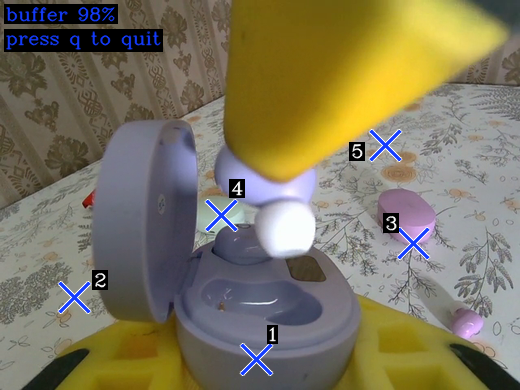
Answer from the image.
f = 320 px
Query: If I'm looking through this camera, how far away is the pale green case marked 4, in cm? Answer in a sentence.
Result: The pale green case marked 4 lies at roughly 31.8 cm from the camera.
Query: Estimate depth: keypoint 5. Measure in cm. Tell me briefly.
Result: The camera's distance to keypoint 5 comes out to 43.8 cm.
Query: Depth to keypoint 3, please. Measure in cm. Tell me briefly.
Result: Along the camera's viewing axis, keypoint 3 is 28.2 cm out.
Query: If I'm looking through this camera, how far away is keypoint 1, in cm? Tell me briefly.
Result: The photo places keypoint 1 at a depth of 5.0 cm.
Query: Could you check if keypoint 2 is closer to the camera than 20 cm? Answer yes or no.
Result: no
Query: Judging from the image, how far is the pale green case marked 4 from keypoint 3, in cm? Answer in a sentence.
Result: Measured point to point, the pale green case marked 4 and keypoint 3 are 18.1 cm apart.
